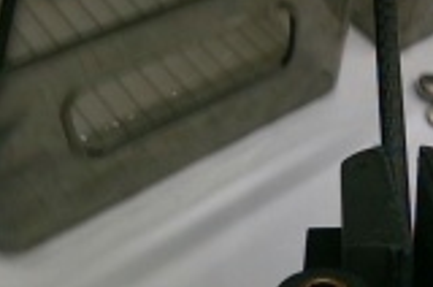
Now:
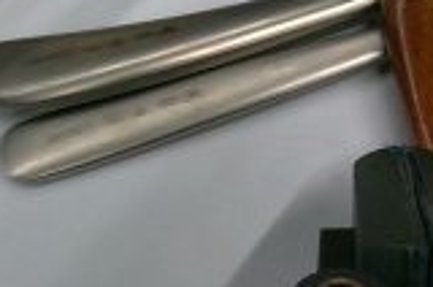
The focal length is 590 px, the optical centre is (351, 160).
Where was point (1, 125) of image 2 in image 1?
[423, 105]
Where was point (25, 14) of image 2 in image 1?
[431, 66]
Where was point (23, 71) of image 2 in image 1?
out of view
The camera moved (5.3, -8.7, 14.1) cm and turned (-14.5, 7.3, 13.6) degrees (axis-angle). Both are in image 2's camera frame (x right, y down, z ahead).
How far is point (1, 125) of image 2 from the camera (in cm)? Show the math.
Same point in image 1: (423, 105)
Lens distortion: small
With the camera's turn undone = (423, 105) rotated by (14.5, -7.3, -13.6) degrees = (316, -58)
Disparity in x = 316 − 1 = 315 px
Pixels from centre = 316 − 351 = -35 px
Depth = (focal length × move right − pixels from centre × move ahead) ÷ disparity = (590 × 5.3 − (-35) × 14.1) ÷ 315 = (3127 − (-493.5)) ÷ 315 = 3620.5 ÷ 315 = 11.5 cm
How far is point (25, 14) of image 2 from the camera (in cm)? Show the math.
Same point in image 1: (431, 66)
Lens distortion: small
With the camera's turn undone = (431, 66) rotated by (14.5, -7.3, -13.6) degrees = (314, -103)
Disparity in x = 314 − 25 = 289 px
Pixels from centre = 314 − 351 = -37 px
Depth = (focal length × move right − pixels from centre × move ahead) ÷ disparity = (590 × 5.3 − (-37) × 14.1) ÷ 289 = (3127 − (-521.7)) ÷ 289 = 3648.7 ÷ 289 = 12.6 cm
